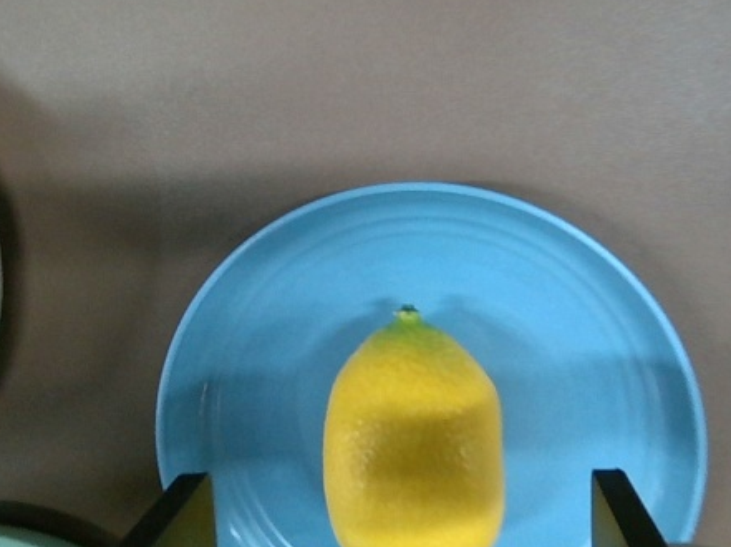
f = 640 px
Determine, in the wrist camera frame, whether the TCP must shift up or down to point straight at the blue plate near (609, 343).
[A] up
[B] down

[A]

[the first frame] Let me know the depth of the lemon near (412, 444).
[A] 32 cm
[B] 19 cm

[B]

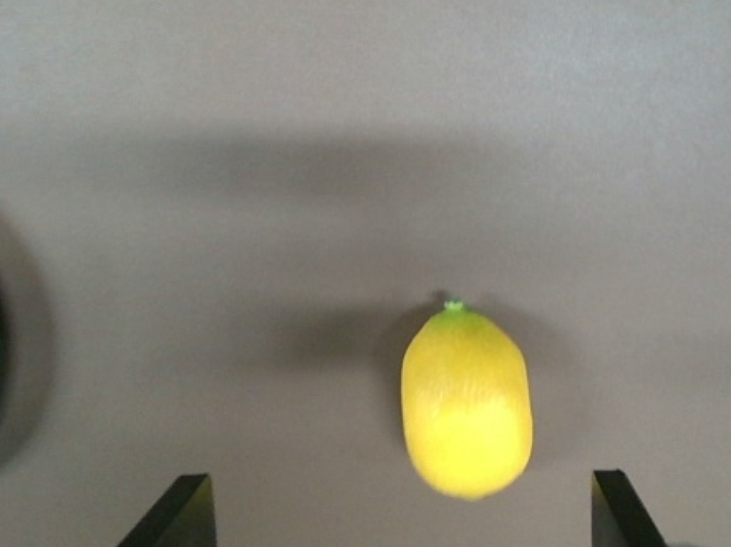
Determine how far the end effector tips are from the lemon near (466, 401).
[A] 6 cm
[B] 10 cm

[B]

